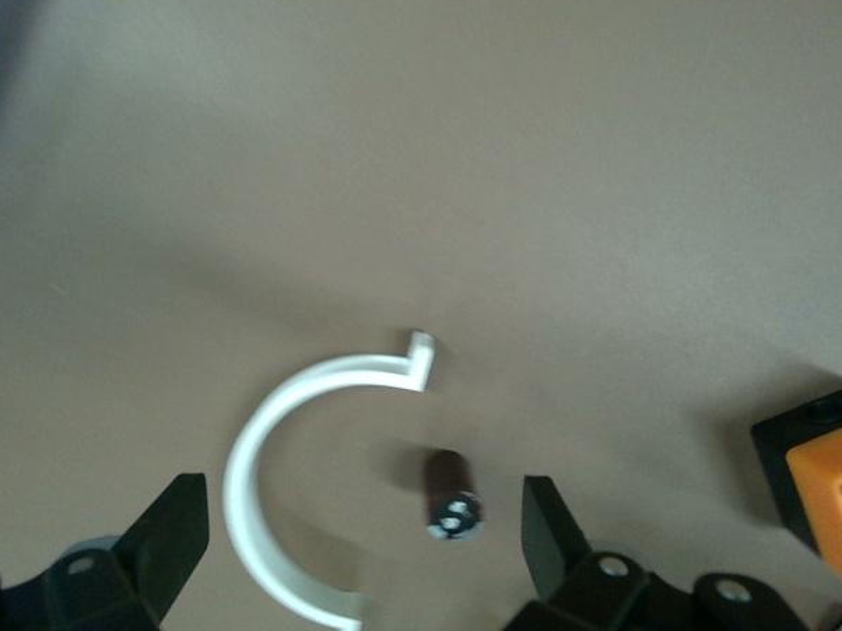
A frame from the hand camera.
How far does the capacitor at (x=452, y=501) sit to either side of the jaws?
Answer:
Right 1.5in.
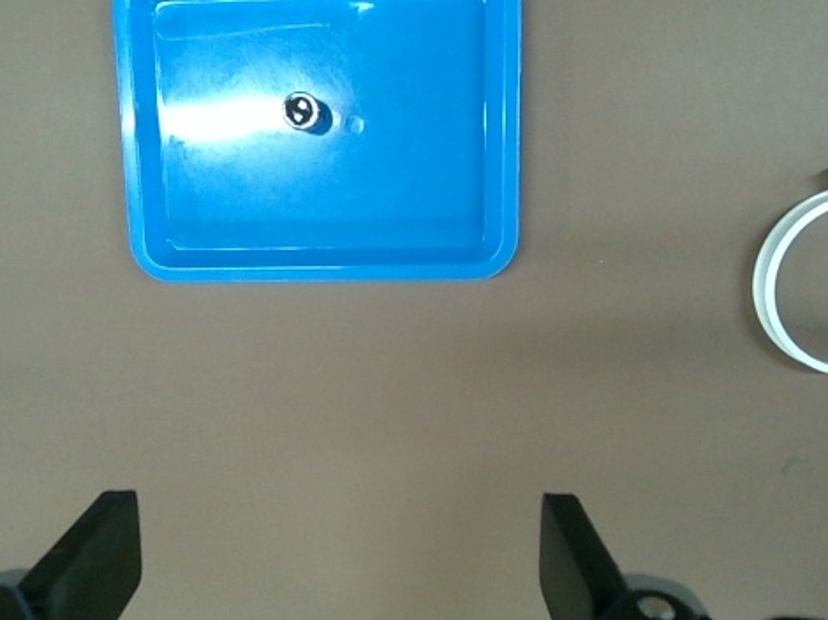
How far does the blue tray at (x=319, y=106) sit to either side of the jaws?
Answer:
Left 1.7in.
